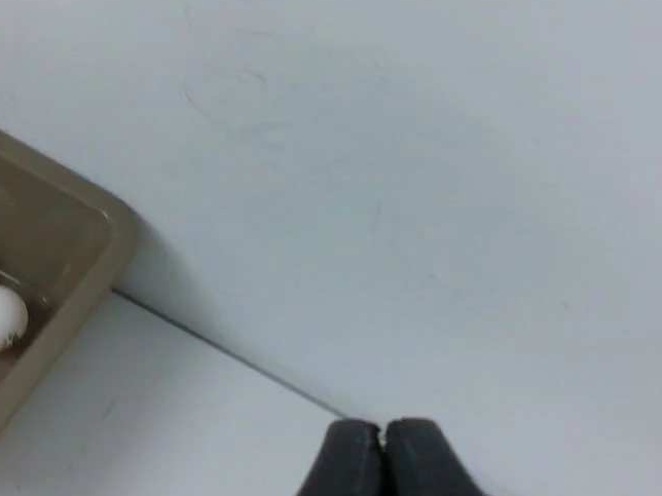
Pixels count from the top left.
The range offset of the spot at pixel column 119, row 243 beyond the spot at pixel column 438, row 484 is 43cm.
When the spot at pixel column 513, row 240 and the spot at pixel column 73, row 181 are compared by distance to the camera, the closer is the spot at pixel column 513, row 240.
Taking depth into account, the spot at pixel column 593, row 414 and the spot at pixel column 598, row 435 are 2cm apart.
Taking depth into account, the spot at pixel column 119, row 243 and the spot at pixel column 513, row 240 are 22cm apart.
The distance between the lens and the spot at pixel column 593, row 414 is 53cm.
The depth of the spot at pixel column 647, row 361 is 48cm.
